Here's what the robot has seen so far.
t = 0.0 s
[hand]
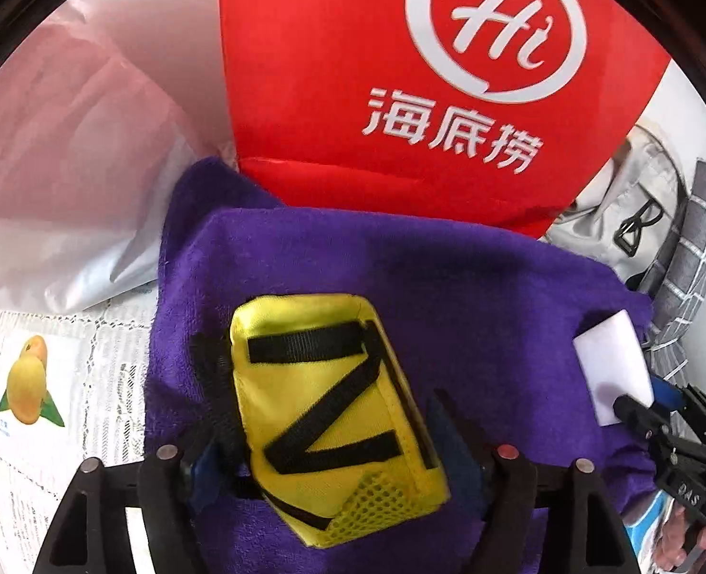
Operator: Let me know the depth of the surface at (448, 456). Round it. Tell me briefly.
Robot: 3 inches or so.
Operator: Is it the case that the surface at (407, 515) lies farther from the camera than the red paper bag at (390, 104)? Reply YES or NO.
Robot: NO
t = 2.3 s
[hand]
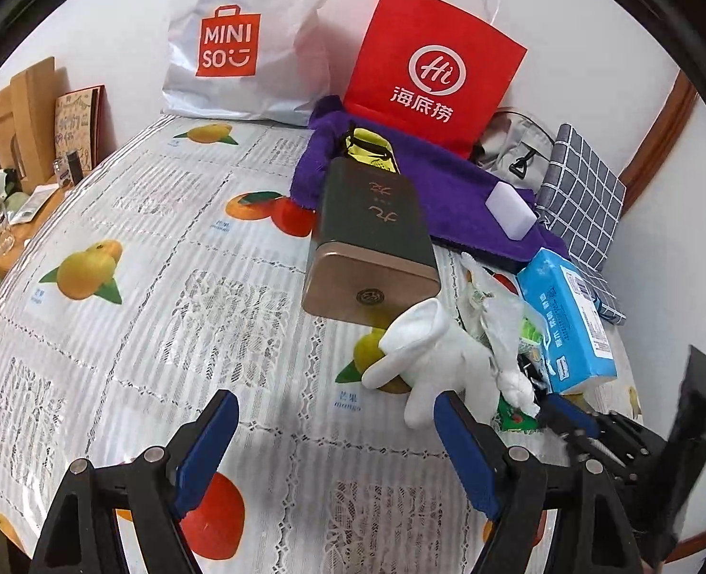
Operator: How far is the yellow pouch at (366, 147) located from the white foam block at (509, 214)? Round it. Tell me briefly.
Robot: Looks like 9 inches.
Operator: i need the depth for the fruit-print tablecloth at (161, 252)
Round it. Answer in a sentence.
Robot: It's roughly 8 inches from the lens.
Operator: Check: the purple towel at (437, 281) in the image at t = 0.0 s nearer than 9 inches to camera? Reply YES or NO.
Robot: YES
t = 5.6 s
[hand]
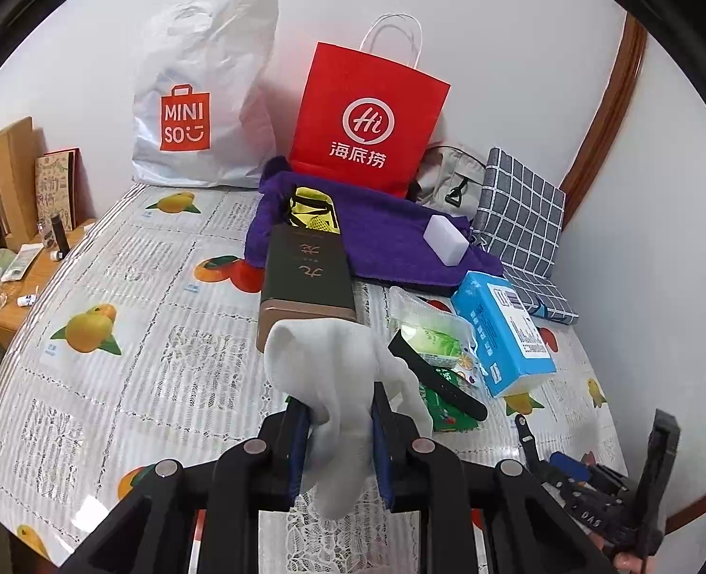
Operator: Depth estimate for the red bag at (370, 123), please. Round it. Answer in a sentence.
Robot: It's about 17 inches away.
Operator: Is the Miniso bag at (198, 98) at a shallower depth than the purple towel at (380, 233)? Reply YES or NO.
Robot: YES
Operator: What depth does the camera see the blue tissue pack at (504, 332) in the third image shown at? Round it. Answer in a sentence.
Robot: Its depth is about 12 inches.
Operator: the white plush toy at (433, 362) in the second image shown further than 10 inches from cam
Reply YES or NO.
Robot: NO
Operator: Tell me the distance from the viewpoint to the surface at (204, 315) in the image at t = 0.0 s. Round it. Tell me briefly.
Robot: About 5 inches from the camera.
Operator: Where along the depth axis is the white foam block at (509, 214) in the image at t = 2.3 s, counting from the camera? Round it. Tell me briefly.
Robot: 15 inches or so.
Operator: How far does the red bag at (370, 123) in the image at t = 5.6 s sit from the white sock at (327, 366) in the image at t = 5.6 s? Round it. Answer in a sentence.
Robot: They're about 18 inches apart.
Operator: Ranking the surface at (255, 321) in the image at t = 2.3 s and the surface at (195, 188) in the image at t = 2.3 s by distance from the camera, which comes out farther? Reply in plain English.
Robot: Farther: the surface at (195, 188) in the image at t = 2.3 s
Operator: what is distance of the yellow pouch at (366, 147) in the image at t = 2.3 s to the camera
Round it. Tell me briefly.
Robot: Looks like 14 inches.
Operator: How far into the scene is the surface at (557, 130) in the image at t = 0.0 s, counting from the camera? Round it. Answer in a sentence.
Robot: The surface at (557, 130) in the image at t = 0.0 s sits about 4 inches away.
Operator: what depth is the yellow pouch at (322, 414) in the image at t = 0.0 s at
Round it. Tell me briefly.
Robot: Looks like 4 inches.
